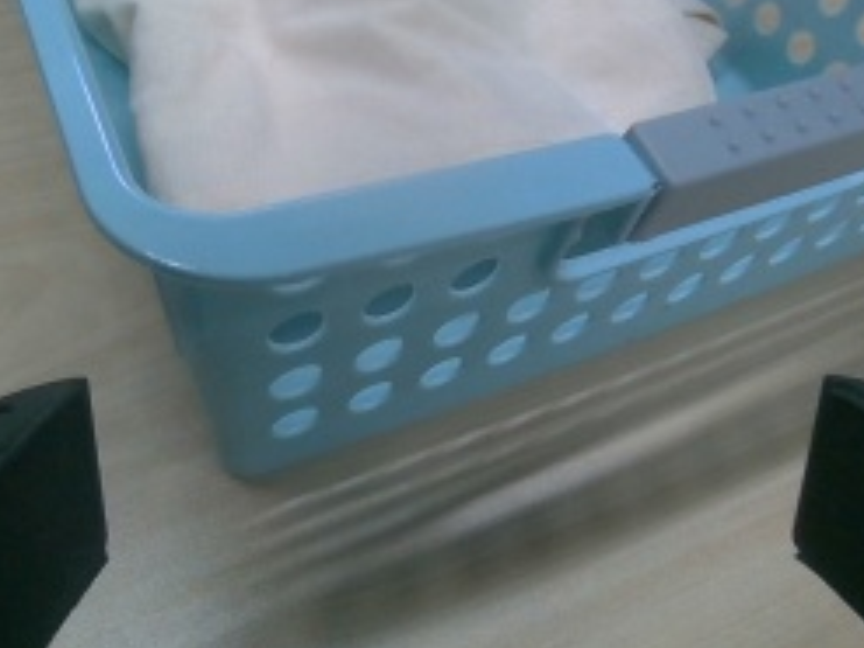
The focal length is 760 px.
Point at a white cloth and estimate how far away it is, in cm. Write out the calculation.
Location: (348, 61)
Edges: (131, 73), (704, 73)
Apparent size = 704 - 131 = 573 px
True size ≈ 16.1 cm
Distance from the camera = focal length * true size / apparent size = 760 * 16.1 / 573 = 21.4 cm
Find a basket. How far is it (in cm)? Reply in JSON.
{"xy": [372, 302], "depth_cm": 11.8}
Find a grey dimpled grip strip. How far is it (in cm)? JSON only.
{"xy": [750, 148], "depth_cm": 10.0}
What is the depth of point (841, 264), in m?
0.21
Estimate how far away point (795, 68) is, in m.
0.22
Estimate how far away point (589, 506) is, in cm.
16.1
